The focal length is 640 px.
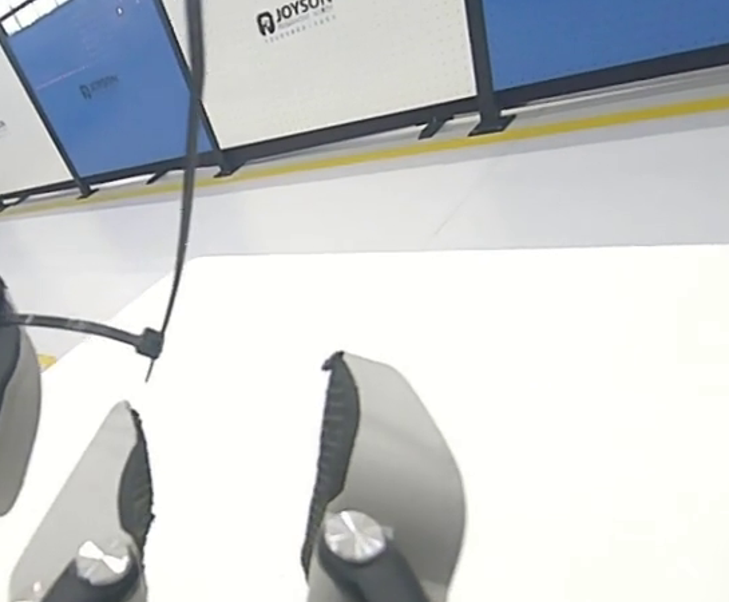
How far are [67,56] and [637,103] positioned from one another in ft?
9.110

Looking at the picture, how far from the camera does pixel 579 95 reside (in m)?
2.461

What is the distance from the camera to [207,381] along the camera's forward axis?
0.449 m

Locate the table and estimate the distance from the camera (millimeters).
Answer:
(710, 436), 297 millimeters

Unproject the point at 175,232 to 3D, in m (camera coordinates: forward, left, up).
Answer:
(2.692, 0.834, 0.301)

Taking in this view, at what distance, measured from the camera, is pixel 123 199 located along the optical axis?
336.2 cm

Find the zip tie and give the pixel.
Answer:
(150, 344)

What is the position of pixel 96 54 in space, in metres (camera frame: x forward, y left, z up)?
(3.239, 1.407, 1.284)

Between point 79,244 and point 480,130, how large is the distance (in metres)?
1.950

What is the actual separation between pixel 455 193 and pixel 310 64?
1.025 meters

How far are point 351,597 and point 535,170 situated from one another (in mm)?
2137

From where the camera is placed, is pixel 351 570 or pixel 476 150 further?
pixel 476 150

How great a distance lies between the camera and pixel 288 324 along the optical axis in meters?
0.489

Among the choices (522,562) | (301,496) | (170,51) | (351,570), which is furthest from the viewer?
(170,51)

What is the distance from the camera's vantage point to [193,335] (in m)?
0.521

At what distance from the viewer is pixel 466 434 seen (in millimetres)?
335

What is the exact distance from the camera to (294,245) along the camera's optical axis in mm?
2212

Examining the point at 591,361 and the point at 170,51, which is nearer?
the point at 591,361

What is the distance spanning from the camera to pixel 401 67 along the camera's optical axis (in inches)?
102.68
